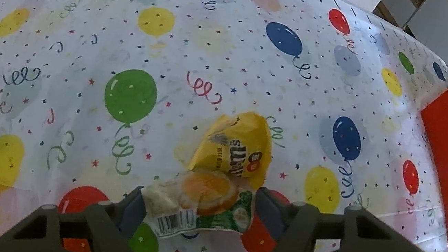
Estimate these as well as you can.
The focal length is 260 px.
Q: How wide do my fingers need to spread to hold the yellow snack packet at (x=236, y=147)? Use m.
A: 0.045 meters
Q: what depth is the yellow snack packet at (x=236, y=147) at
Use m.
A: 0.160 meters
